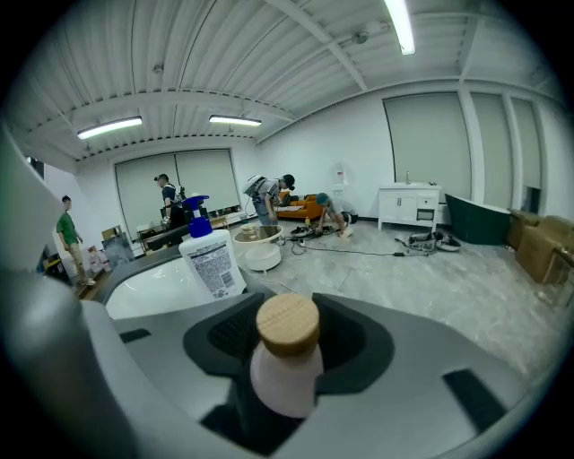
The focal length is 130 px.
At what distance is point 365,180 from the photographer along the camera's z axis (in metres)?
2.340

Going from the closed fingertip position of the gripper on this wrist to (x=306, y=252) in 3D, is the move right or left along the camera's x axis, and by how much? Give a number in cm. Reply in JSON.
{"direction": "right", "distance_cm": 26.0}

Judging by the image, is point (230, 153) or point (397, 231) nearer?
point (397, 231)

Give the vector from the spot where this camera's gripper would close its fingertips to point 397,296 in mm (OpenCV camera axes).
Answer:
(879, 491, 721)

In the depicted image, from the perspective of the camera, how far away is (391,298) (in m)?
0.836

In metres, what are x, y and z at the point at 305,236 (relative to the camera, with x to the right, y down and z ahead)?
(0.296, 0.141, 2.247)

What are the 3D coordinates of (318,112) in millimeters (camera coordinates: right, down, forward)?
(701, -2604, 2459)

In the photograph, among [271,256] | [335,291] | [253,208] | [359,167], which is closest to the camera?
[335,291]

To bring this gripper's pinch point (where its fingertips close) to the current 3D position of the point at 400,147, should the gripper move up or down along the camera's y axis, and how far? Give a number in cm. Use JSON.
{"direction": "up", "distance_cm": 147.0}

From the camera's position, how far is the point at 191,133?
8.486 feet

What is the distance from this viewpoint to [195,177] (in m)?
3.242

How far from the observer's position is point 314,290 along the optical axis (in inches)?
44.91

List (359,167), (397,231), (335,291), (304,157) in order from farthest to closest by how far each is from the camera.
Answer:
(304,157) > (359,167) > (397,231) > (335,291)

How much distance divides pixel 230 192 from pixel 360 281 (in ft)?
13.712

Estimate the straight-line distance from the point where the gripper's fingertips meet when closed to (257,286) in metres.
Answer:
0.128

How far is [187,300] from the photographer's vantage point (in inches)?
8.14

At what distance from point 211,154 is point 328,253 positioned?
4.106m

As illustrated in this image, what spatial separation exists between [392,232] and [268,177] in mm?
3720

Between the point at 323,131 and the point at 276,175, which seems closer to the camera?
the point at 323,131

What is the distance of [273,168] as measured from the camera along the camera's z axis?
3.948 metres

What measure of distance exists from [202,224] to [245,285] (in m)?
0.116

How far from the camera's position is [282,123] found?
3067 millimetres

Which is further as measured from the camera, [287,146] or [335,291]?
[287,146]

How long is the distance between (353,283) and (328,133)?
2.921 metres

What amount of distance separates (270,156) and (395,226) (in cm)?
377.4

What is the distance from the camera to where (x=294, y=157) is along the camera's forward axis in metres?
3.307

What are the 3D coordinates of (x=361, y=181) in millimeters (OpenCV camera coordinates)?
(1460, -914, 2391)
